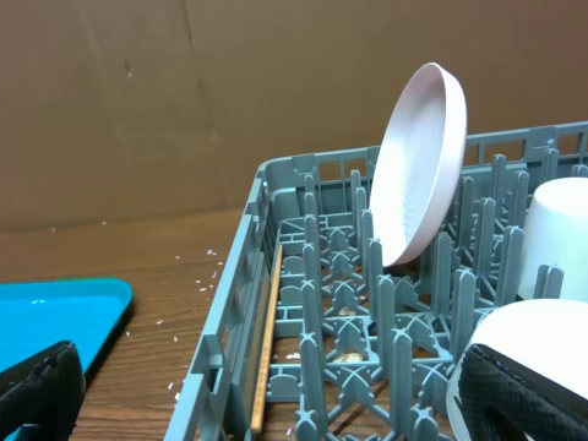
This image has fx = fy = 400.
Q: Which would the camera see as farther away: point x=504, y=226 or point x=36, y=143?
Options: point x=504, y=226 | point x=36, y=143
A: point x=36, y=143
Q: Along the viewing direction, how far away is point x=573, y=292?
Options: 48.0 cm | 29.4 cm | 11.0 cm | 17.9 cm
A: 29.4 cm
Q: Which is nearer to the camera, would you say: point x=91, y=260 or point x=363, y=409?
Options: point x=91, y=260 | point x=363, y=409
A: point x=363, y=409
Q: Could you estimate how far point x=483, y=420 is from the camera?
Options: 15.0 cm | 8.8 cm
A: 8.8 cm
Q: What's the depth to point x=136, y=211?
Options: 461.1 cm | 240.4 cm | 125.3 cm | 65.3 cm
A: 65.3 cm
Q: Point x=363, y=409 is how far from point x=91, y=260?
Options: 43.0 cm | 23.7 cm
A: 43.0 cm
Q: how far is it point x=36, y=143 to point x=573, y=292
Options: 399.3 cm | 125.7 cm | 70.6 cm | 224.1 cm
A: 70.6 cm
